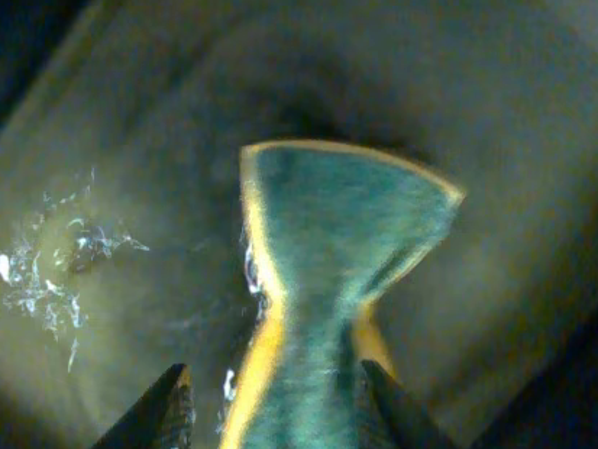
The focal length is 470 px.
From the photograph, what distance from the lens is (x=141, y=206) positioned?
13.5 cm

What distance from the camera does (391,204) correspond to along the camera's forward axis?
0.354 ft

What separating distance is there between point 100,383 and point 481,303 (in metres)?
0.120

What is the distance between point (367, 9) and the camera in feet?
0.434

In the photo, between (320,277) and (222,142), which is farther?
(222,142)

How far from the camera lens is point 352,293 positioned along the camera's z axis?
10.9cm

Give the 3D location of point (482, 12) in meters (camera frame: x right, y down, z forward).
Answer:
(0.052, -0.060, 0.134)

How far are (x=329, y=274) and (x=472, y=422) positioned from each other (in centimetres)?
8.2

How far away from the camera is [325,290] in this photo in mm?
109

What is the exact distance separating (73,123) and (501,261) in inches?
5.23

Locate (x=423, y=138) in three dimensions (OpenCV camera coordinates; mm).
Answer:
(36, -25, 138)

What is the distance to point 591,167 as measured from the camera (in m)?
0.143

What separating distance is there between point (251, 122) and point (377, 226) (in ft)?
0.166

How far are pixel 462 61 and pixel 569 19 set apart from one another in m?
0.033

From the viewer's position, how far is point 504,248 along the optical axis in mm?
144

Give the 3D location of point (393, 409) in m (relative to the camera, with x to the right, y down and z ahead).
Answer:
(0.014, 0.028, 0.072)

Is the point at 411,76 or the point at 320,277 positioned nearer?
the point at 320,277

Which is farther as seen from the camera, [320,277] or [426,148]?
[426,148]

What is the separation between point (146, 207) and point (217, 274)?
0.029m

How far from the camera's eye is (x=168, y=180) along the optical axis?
0.135 m

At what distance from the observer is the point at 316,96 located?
5.30 inches
